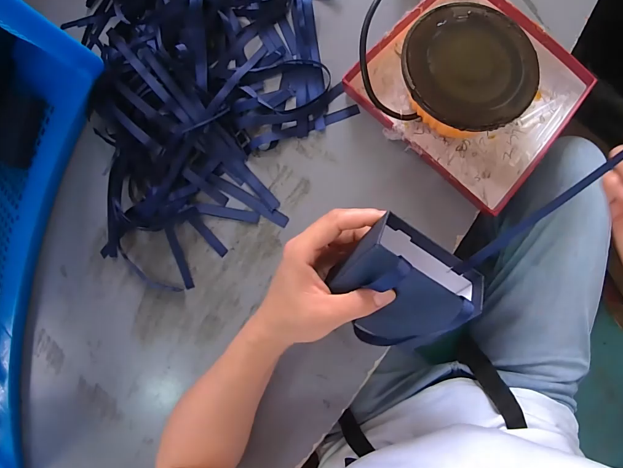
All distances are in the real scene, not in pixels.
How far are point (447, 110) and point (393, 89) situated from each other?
95 mm

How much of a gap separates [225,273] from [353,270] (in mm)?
164

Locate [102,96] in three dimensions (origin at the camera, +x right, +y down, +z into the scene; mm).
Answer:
(-258, -148, 382)

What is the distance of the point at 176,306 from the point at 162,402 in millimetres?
131

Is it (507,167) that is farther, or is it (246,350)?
(507,167)

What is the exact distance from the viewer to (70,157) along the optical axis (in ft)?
1.344

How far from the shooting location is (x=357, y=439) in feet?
1.256

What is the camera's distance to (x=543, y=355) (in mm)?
391

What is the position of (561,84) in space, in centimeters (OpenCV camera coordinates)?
(25.2, -15.4, 30.9)

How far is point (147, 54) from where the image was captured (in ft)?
1.186

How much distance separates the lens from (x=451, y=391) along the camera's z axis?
0.381 meters

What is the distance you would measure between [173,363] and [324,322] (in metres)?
0.225

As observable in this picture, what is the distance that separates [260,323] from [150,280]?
166mm

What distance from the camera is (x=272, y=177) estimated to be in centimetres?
36.6

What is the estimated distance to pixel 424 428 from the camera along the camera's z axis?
34.5 cm

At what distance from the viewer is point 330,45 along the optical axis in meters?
0.355

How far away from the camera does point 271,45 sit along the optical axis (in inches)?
14.30

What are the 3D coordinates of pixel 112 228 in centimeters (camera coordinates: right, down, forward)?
(-22.7, -0.1, 38.9)

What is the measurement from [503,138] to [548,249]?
0.166 m
